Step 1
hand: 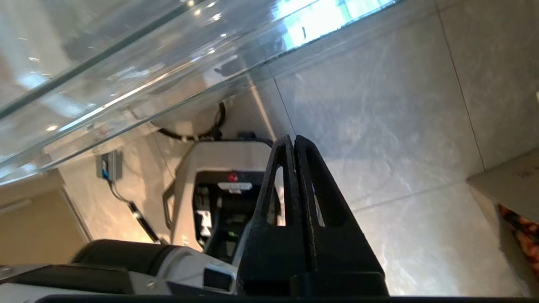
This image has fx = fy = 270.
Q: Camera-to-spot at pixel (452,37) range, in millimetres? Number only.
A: 915
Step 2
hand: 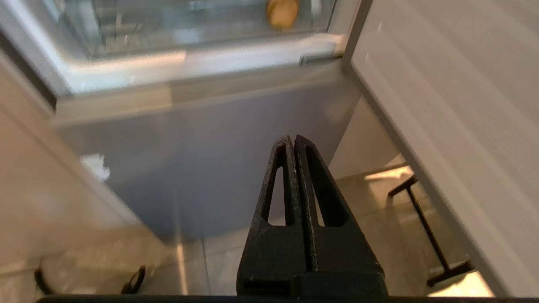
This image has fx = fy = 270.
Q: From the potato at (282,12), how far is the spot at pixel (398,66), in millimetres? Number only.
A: 241
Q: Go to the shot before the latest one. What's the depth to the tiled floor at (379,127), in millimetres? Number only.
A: 1032
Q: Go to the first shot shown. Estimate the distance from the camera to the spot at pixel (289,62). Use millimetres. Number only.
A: 1027
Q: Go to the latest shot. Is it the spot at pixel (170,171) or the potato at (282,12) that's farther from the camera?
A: spot at pixel (170,171)
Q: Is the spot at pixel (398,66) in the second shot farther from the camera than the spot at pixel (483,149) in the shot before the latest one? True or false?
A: False
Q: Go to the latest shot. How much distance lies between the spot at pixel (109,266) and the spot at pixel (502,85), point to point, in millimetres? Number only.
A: 1268
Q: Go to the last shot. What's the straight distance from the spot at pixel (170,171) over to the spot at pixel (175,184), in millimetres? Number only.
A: 69
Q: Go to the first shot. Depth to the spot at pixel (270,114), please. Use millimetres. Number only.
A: 1106
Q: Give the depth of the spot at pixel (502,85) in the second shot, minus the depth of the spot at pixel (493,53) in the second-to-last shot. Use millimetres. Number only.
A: -624
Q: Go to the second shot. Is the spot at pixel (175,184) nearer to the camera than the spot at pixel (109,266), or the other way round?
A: spot at pixel (175,184)
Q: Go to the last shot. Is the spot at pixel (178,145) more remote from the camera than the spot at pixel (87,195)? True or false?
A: False
